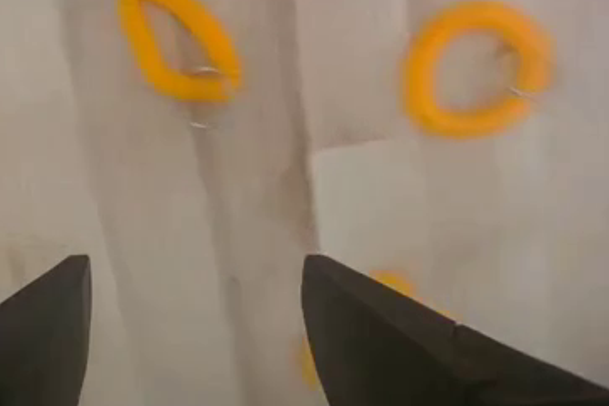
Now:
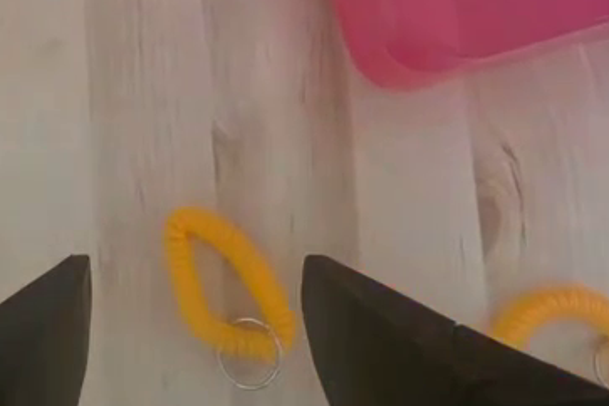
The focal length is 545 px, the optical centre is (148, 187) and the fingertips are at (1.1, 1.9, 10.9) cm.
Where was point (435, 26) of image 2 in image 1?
out of view
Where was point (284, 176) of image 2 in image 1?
out of view
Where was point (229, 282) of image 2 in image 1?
[181, 36]
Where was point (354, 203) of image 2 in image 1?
out of view
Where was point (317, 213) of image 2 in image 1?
out of view
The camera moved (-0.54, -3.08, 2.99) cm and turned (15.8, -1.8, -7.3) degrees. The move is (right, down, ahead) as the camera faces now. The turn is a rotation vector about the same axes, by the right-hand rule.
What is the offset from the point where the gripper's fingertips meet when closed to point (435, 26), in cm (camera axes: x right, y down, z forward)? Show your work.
In image 1: out of view, so can't triangulate
Estimated depth ≈ 19.9 cm
Right of the camera ≈ 10.6 cm
Down from the camera ≈ -6.0 cm
Offset = (right, down, depth) − fingertips = (10.6, -6.0, 19.9) − (1.1, 1.9, 10.9) = (9.5, -7.9, 9.0) cm
Between the fingers? no
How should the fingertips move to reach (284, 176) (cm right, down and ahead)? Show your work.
In image 1: out of view, so can't triangulate
Estimated depth ≈ 20.2 cm
Right of the camera = (x − centre x) × depth / focal length = (284 − 148) × 20.2 / 545 = 5.0 cm
Down from the camera = (y − centre y) × depth / focal length = (176 − 187) × 20.2 / 545 = -0.4 cm
Offset = (right, down, depth) − fingertips = (5.0, -0.4, 20.2) − (1.1, 1.9, 10.9) = (3.9, -2.3, 9.3) cm
Between the fingers? no
